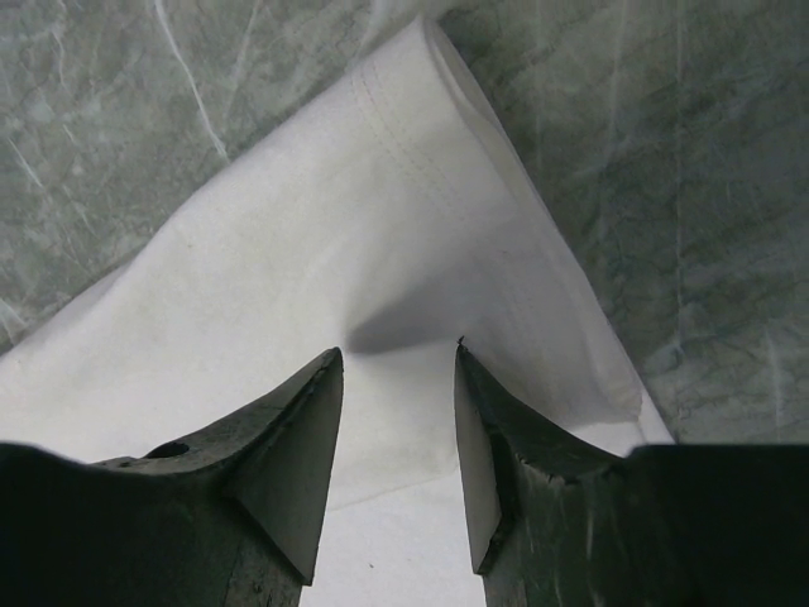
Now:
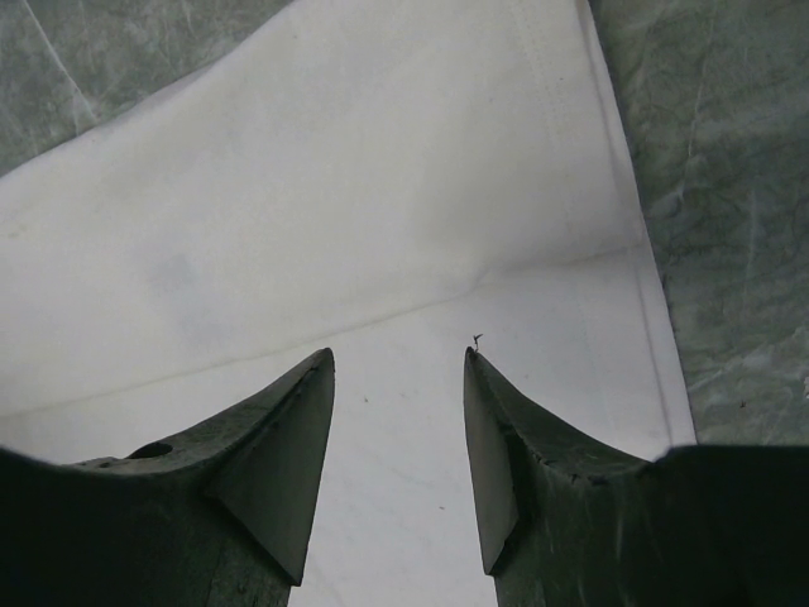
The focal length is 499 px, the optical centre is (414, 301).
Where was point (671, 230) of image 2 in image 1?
[675, 384]
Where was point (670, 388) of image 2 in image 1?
hidden
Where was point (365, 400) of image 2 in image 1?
[370, 564]
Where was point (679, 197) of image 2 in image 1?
[677, 349]
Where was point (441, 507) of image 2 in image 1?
out of view
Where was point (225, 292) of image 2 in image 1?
hidden
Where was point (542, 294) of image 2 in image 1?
hidden
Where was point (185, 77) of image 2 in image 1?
[98, 277]
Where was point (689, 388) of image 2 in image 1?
hidden
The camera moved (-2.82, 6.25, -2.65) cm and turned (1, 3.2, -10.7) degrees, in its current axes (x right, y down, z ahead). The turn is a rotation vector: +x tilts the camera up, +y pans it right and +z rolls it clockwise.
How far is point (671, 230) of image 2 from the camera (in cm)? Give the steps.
Same point in image 1: (675, 384)
Lens distortion: small
Without the rotation = (675, 384) rotated by (-1, -3.2, 10.7) degrees = (621, 434)
Shift in y = 434 - 230 = 204 px
Pixels from centre = 434 - 301 = 133 px
Depth = (focal length · move down - pixels from centre · move ahead) / shift = (499 · 6.25 - 133 · (-2.65)) / 204 = (3118.75 - (-352.45)) / 204 = 3471.2 / 204 = 17.0 cm
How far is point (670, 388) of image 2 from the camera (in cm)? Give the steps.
Same point in image 1: hidden, so can't triangulate
Estimated depth ≈ 18.8 cm
